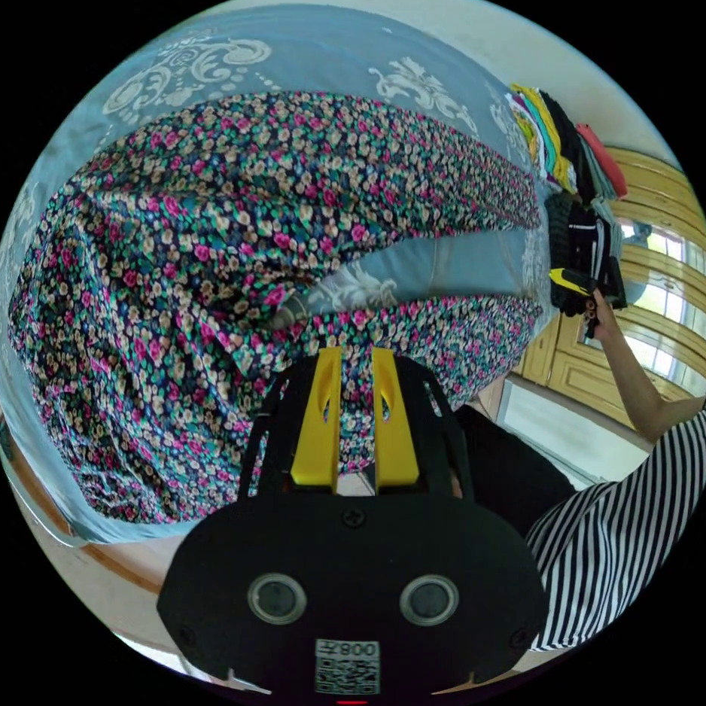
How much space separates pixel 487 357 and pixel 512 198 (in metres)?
0.57

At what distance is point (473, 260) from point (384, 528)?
1.843 feet

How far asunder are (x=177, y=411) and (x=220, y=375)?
92 mm

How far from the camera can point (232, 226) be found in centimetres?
21.7

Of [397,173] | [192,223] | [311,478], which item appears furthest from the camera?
[397,173]

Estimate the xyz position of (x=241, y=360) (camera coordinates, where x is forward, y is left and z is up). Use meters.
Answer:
(0.259, 0.149, -0.009)

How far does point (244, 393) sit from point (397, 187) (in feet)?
1.46

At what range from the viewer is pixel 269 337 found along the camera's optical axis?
0.27m

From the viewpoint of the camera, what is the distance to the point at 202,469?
0.28 m

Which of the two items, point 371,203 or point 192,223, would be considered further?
point 371,203

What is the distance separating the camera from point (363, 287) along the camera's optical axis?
0.35 meters

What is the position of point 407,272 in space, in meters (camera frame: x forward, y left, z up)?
(0.378, -0.104, 0.155)

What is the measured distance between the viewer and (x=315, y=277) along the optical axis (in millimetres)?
293

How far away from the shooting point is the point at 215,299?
240 mm

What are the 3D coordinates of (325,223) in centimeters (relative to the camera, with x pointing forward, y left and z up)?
(26.3, 3.9, 18.1)

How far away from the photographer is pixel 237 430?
297 millimetres

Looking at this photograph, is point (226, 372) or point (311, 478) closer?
point (311, 478)

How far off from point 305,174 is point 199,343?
0.943 feet

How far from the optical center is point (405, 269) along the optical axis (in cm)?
37.4

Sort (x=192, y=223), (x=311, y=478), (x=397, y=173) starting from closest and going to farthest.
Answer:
(x=311, y=478) < (x=192, y=223) < (x=397, y=173)

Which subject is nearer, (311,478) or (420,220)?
(311,478)

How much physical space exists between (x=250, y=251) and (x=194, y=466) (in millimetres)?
363

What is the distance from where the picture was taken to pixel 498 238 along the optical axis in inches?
18.37
